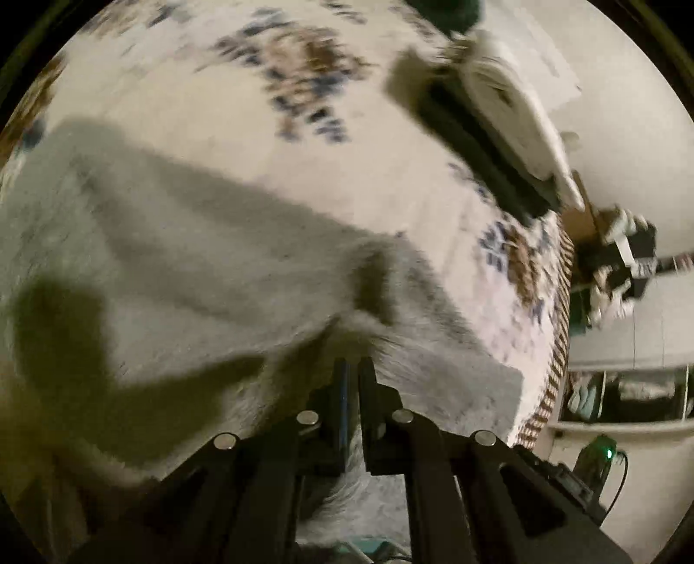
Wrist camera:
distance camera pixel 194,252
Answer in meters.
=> Roughly 0.149 m
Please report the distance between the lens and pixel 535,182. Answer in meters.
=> Roughly 0.324 m
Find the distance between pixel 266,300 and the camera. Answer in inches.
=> Roughly 6.9 in
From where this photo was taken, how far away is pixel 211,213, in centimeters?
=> Roughly 15.9 cm
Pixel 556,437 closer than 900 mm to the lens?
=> Nope
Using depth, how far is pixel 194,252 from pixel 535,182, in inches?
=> Roughly 18.2 in
